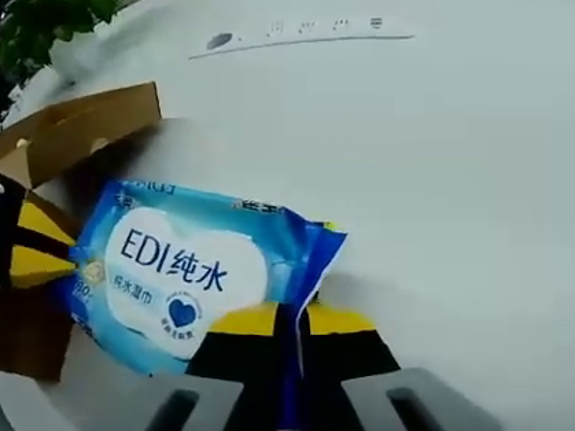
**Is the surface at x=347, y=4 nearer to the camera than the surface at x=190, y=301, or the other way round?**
surface at x=190, y=301

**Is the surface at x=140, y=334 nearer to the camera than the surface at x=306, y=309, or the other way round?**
surface at x=306, y=309

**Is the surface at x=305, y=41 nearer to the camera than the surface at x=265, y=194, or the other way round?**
surface at x=265, y=194

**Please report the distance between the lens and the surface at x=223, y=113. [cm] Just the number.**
25.4

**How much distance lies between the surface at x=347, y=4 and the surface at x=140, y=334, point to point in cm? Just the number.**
40.9

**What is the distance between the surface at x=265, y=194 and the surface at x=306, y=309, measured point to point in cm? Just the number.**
10.6

